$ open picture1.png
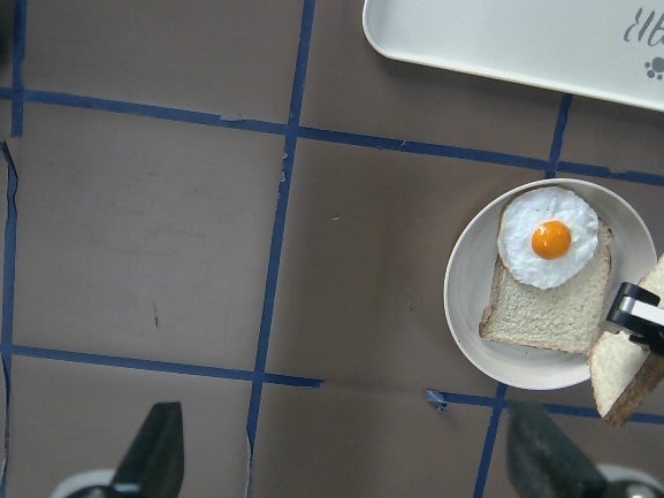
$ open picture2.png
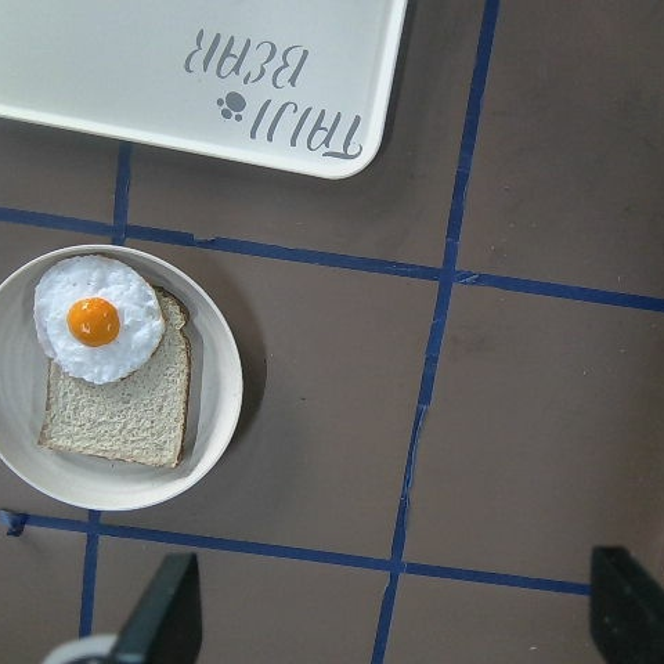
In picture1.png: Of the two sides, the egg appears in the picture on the right.
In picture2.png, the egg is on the left.
